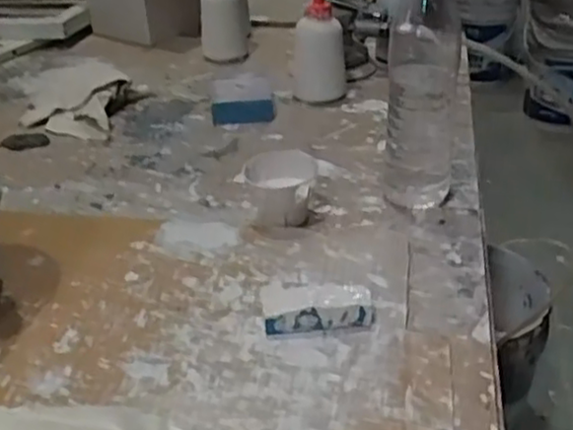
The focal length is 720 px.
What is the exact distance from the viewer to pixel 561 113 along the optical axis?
253.1 cm

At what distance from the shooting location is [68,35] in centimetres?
107.5

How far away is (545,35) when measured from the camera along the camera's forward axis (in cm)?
235.4

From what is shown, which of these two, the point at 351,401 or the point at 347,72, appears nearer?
the point at 351,401

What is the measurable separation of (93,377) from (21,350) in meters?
0.061

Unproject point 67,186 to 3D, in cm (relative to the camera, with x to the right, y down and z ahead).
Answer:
(-20.9, -2.7, 68.8)

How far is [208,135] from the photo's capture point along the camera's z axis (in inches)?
30.56

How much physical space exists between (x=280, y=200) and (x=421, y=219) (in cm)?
12.5

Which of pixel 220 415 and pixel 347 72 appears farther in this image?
pixel 347 72

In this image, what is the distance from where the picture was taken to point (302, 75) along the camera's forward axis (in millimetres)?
839

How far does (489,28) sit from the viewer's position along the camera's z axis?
272.7cm

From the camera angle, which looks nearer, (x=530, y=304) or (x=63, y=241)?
(x=63, y=241)

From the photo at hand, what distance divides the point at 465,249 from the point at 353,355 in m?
0.158

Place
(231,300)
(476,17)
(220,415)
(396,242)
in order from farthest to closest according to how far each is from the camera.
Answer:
1. (476,17)
2. (396,242)
3. (231,300)
4. (220,415)

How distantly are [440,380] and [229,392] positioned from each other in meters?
0.132

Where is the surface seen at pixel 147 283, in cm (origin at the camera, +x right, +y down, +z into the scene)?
(-10.5, 5.2, 54.3)

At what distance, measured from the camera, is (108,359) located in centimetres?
47.2

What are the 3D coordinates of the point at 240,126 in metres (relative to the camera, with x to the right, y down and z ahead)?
(-0.051, -0.097, 0.791)

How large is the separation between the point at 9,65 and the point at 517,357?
2.848 ft

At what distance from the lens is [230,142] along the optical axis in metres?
0.755

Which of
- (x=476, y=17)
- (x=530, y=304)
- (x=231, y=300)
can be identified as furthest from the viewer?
(x=476, y=17)

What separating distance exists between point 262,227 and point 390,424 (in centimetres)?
23.0

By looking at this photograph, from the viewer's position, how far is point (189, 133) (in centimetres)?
78.3
